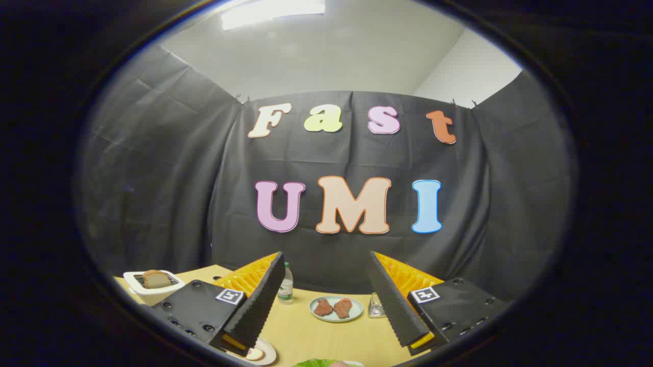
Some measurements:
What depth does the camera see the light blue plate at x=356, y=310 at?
It's about 473 mm away.
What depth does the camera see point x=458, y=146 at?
It's about 771 mm away.
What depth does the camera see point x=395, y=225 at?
It's about 759 mm away.
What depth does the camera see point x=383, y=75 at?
It's about 1559 mm away.
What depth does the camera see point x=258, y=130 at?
It's about 993 mm away.
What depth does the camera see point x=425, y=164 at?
It's about 794 mm away.
